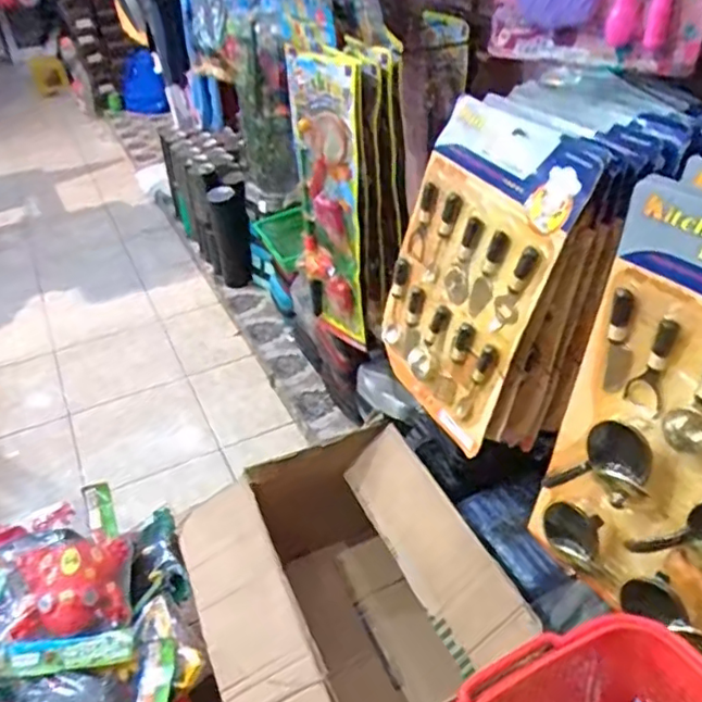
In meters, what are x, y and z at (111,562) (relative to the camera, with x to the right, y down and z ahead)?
(-0.369, 0.326, 1.011)

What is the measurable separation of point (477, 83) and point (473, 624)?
92.2 cm

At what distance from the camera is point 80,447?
78.39 inches

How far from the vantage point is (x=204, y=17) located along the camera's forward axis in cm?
154.2

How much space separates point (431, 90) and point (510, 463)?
74.8 centimetres

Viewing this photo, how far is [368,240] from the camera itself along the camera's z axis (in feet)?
4.221

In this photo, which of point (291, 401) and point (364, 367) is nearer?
point (364, 367)

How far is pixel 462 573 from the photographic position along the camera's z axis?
1.011 meters

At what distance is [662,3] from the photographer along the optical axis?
0.681 m

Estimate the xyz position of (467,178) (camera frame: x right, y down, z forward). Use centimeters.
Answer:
(15.4, -22.7, 86.6)

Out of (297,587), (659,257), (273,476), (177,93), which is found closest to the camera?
(659,257)

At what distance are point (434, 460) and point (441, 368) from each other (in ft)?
1.260

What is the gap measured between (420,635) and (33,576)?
68.1 centimetres

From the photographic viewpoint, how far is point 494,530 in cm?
115.9

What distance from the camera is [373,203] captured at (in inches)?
48.54

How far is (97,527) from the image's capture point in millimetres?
1096

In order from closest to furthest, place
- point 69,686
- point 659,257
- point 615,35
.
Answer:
point 659,257 → point 615,35 → point 69,686

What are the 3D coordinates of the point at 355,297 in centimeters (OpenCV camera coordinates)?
(1.0, -11.1, 135.7)

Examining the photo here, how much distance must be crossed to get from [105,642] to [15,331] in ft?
5.704

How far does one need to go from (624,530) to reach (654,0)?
0.571 m

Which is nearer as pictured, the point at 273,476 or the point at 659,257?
the point at 659,257

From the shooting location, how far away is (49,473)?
1964mm

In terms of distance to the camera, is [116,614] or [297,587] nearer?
[116,614]
